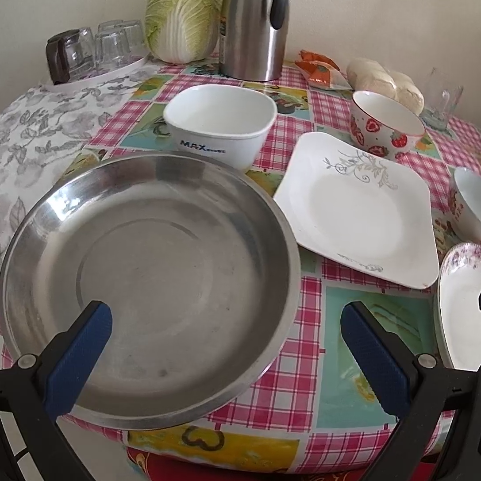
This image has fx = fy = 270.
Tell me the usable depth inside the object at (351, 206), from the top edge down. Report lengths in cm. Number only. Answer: 2.3
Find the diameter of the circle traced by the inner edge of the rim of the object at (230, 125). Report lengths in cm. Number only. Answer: 10.7
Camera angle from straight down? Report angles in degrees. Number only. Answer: 35
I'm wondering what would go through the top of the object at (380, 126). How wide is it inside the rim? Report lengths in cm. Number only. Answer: 11.0
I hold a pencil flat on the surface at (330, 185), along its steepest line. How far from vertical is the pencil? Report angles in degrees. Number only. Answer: 87
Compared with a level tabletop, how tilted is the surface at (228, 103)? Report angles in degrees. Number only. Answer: 76
